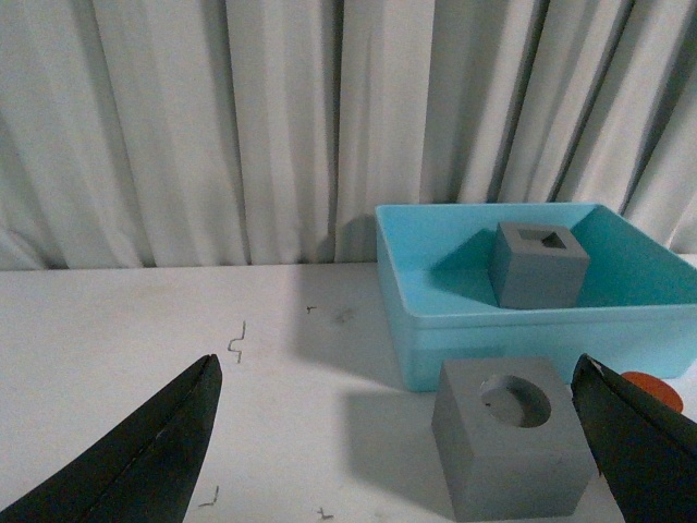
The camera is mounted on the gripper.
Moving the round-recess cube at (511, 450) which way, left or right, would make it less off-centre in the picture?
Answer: Left
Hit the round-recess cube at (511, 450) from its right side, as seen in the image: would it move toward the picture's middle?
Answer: Yes
